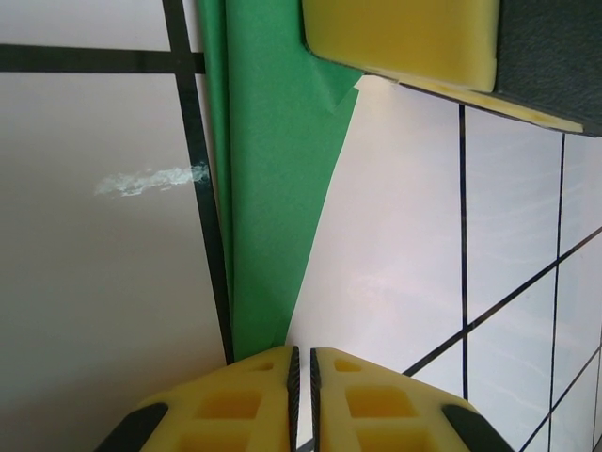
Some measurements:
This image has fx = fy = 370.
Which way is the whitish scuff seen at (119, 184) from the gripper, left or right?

left

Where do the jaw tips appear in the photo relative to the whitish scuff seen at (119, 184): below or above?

below

